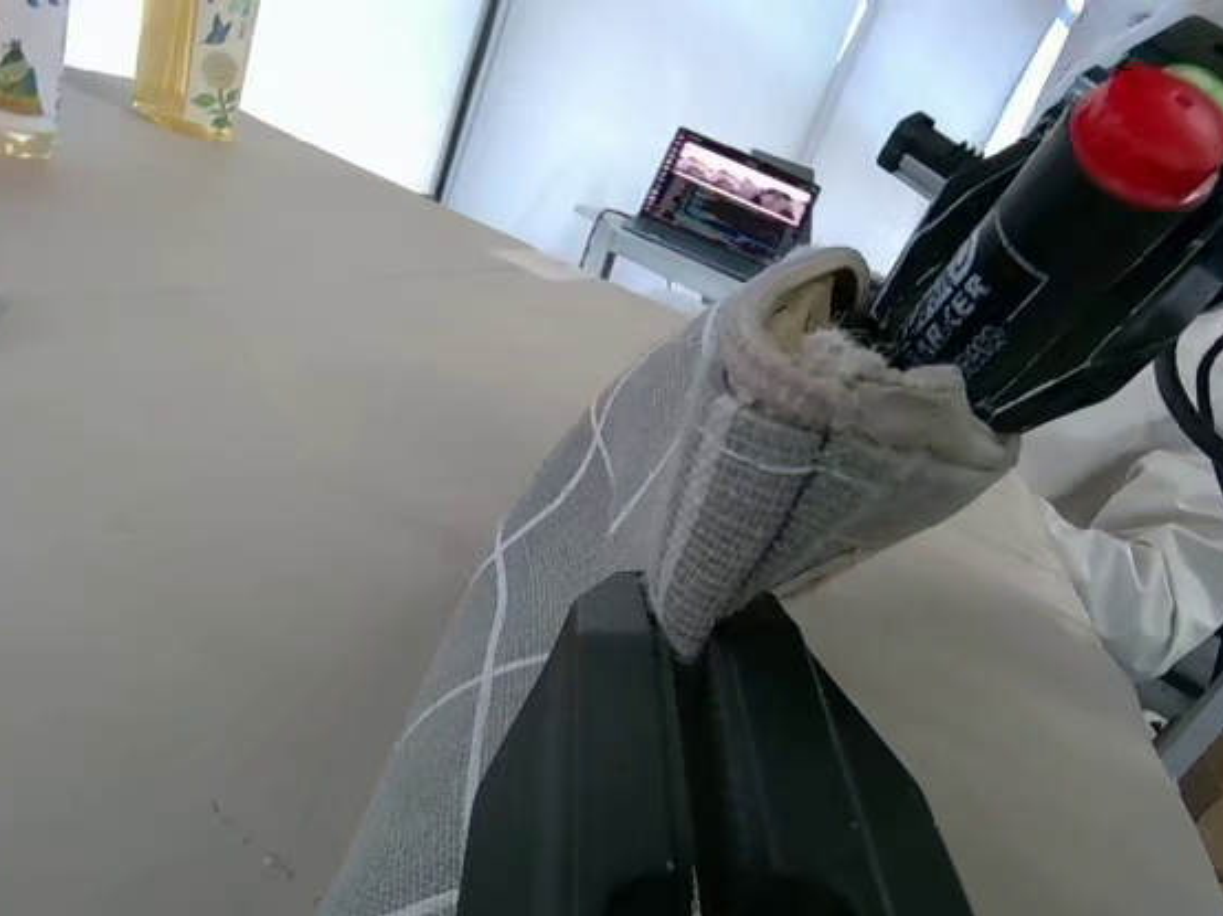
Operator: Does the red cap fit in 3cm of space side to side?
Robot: Yes
